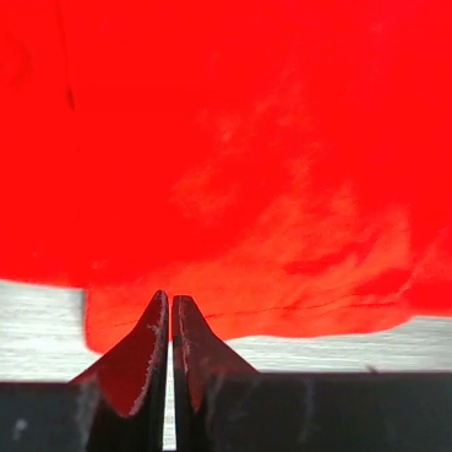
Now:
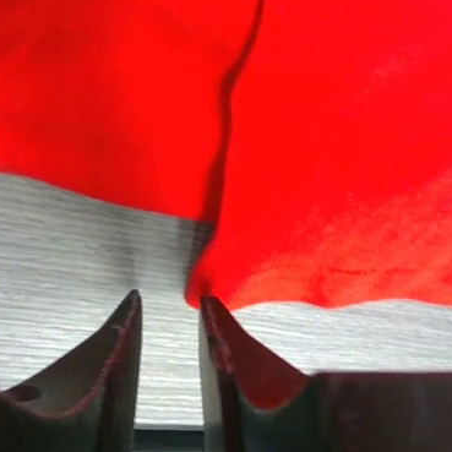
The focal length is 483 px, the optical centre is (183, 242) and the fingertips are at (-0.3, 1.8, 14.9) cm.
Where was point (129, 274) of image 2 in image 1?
[40, 330]
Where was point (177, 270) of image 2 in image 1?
[74, 323]
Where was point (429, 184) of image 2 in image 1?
[234, 250]
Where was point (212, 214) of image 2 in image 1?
[82, 282]
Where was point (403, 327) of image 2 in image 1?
[270, 356]
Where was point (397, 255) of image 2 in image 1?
[234, 301]
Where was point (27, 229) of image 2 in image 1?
out of view
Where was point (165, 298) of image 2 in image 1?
[73, 345]
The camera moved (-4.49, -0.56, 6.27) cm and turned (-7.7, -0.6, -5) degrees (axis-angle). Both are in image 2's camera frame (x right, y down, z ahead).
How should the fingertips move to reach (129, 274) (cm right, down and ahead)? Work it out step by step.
In image 1: (40, 330)
Lens distortion: small
Corrected for the turn = (40, 330) rotated by (7.7, 0.6, 5) degrees = (43, 252)
Parallax in x = 43 - 129 = -86 px
Pixels from centre = 43 - 183 = -140 px
Depth = (focal length * move right - pixels from centre * move ahead) / parallax = (483 * (-4.49) - (-140) * 6.27) / (-86) = (-2168.67 - (-877.8)) / (-86) = -1290.87 / (-86) = 15.0 cm
Right of the camera = (x - centre x) * depth / focal length = (129 - 183) * 15.0 / 483 = -1.7 cm
Down from the camera = (y - centre y) * depth / focal length = (274 - 242) * 15.0 / 483 = 1.0 cm
From the fingertips = (right, down, depth) - fingertips = (-1.7, 1.0, 15.0) - (-0.3, 1.8, 14.9) = (-1.4, -0.8, 0.1) cm
If I closed now, would that point be between the fingertips? maybe
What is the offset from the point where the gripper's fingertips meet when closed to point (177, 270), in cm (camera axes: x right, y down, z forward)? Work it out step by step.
In image 1: (74, 323)
Lens distortion: small
Corrected for the turn = (74, 323) rotated by (7.7, 0.6, 5) degrees = (77, 248)
Parallax in x = 77 - 177 = -100 px
Pixels from centre = 77 - 183 = -106 px
Depth = (focal length * move right - pixels from centre * move ahead) / parallax = (483 * (-4.49) - (-106) * 6.27) / (-100) = (-2168.67 - (-664.62)) / (-100) = -1504.05 / (-100) = 15.0 cm
Right of the camera = (x - centre x) * depth / focal length = (177 - 183) * 15.0 / 483 = -0.2 cm
Down from the camera = (y - centre y) * depth / focal length = (270 - 242) * 15.0 / 483 = 0.9 cm
From the fingertips = (right, down, depth) - fingertips = (-0.2, 0.9, 15.0) - (-0.3, 1.8, 14.9) = (0.1, -0.9, 0.1) cm
If I closed now, would that point be between the fingertips? maybe
